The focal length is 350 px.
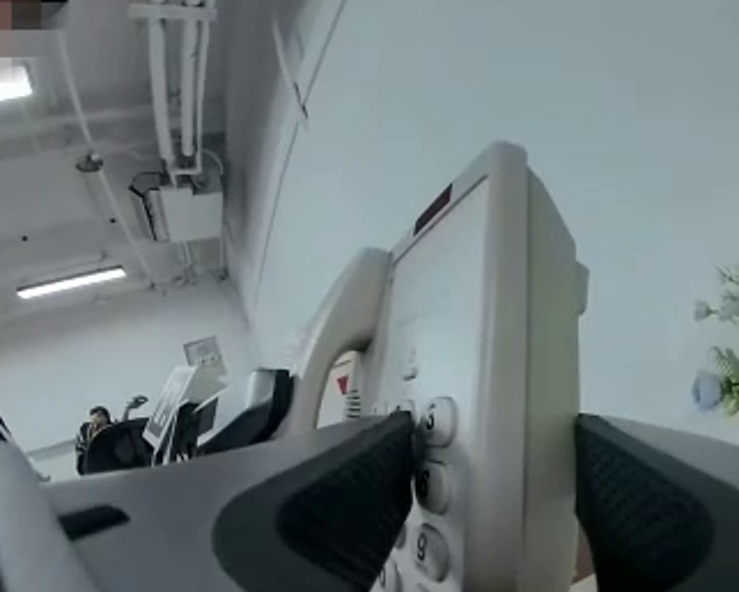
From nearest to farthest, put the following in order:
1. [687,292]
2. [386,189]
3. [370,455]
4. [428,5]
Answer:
[370,455], [687,292], [428,5], [386,189]

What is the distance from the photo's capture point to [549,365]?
86 mm

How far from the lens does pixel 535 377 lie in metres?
0.083

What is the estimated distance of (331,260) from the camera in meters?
1.397

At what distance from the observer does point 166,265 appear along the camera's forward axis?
441.0cm

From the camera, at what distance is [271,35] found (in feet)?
4.986

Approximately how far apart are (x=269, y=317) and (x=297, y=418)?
121.47 inches

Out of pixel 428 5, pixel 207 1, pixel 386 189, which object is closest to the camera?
pixel 428 5

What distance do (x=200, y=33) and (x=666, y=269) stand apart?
2.015 m

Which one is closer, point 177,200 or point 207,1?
point 207,1

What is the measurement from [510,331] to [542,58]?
1.712 ft

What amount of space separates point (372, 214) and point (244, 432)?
2.827 feet

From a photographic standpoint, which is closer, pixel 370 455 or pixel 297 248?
pixel 370 455

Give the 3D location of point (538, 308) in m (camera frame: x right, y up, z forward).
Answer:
(0.045, -0.004, 0.086)

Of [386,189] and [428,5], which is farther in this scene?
[386,189]

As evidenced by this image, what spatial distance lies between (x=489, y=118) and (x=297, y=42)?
1180 millimetres

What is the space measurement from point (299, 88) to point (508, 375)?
1540 millimetres

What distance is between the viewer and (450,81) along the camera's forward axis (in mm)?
582

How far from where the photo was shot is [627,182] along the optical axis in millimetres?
344

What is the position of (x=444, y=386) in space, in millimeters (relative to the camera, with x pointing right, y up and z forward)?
(20, -26, 98)

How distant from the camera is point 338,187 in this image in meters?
1.169

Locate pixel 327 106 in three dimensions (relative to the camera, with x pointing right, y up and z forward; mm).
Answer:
(-175, 635, 1125)

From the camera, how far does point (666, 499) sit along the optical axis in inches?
1.77
